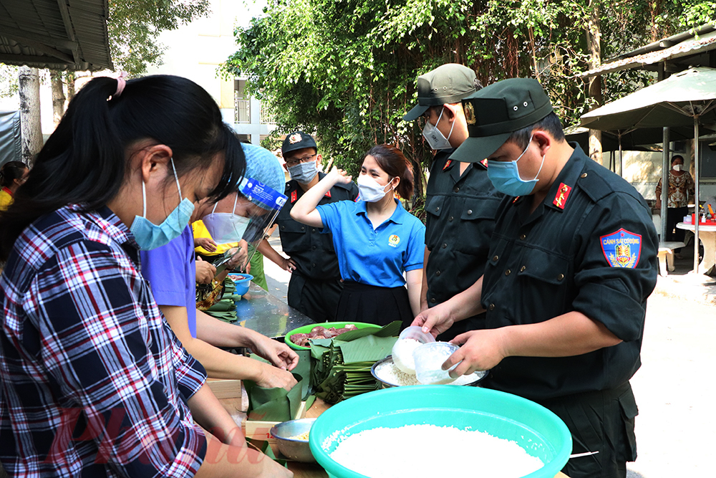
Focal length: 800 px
How long is the metal bowl of rice located at 403,380 from one end to the other?

0.9 feet

what length is the bowl of raw meat located at 321,332

1.0 feet

Which has the larger depth value, the face shield or the bowl of raw meat located at 321,332?

the bowl of raw meat

Which one is farther, camera-wise: the blue face mask located at 165,228 or the metal bowl of rice located at 403,380?

the metal bowl of rice

What is the Euclidean distance between the metal bowl of rice located at 403,380 and the bowl of raw meat located at 321,332?

1.9 feet

